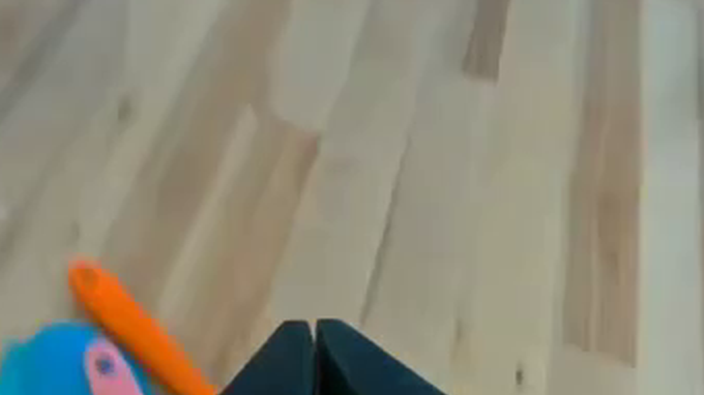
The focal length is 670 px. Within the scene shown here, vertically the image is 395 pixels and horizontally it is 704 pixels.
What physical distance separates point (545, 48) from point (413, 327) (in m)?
0.221

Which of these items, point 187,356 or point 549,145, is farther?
point 549,145

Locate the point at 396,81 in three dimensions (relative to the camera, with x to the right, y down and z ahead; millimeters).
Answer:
(24, -66, 399)

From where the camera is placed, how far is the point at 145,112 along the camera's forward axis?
1.125ft

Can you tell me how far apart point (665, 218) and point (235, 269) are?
9.50 inches

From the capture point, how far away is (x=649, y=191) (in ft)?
1.317

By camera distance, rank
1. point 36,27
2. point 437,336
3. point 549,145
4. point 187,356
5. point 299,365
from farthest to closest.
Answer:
point 549,145 > point 36,27 > point 437,336 > point 187,356 > point 299,365

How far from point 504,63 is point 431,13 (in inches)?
2.16

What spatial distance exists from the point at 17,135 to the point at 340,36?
19.4 cm

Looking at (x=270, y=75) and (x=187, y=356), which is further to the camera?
(x=270, y=75)

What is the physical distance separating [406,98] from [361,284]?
124 millimetres

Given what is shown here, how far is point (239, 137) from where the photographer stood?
34.9 cm

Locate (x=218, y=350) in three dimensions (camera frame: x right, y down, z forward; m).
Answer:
(-0.059, 0.067, 0.286)

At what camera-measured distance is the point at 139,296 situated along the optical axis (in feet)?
0.948

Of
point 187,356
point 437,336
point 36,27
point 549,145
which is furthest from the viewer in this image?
point 549,145

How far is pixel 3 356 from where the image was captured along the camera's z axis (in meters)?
0.258

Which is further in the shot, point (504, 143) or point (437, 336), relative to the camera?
point (504, 143)

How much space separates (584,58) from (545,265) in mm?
161

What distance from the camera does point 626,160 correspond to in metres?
0.410

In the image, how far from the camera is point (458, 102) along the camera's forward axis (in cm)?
40.2

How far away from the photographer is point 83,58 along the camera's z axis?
351 mm

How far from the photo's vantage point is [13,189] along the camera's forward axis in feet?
0.984

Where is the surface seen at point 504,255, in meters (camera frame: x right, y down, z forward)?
(0.075, 0.030, 0.353)
